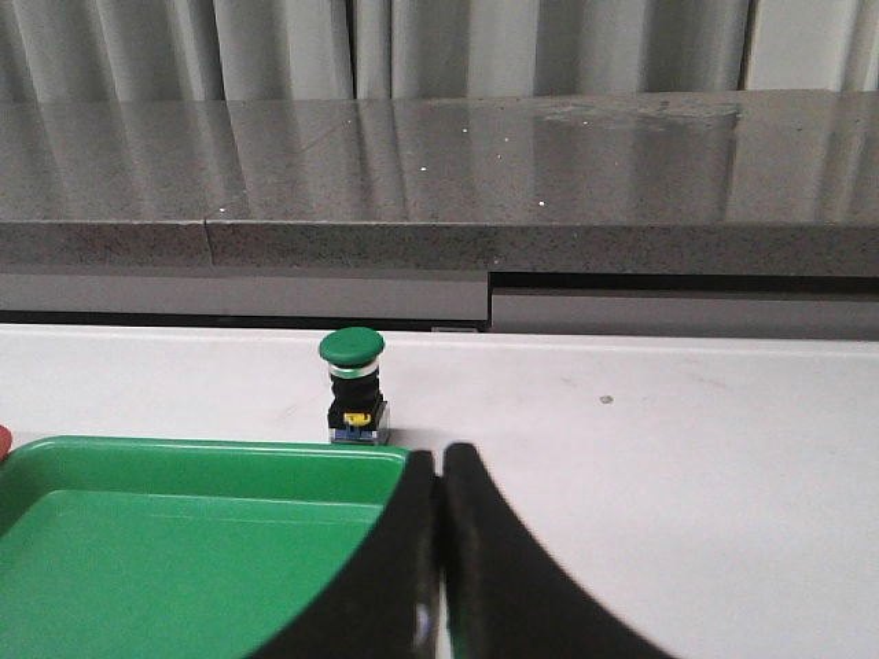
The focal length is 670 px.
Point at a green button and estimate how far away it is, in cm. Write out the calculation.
Location: (352, 346)
Edge pixels: (320, 346), (383, 346)
Apparent size = 383 - 320 = 63 px
True size ~ 3.6 cm
Depth = focal length * true size / apparent size = 670 * 3.6 / 63 = 38.3 cm
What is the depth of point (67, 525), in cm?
37.2
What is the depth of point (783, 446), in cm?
41.6
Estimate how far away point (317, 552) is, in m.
0.348
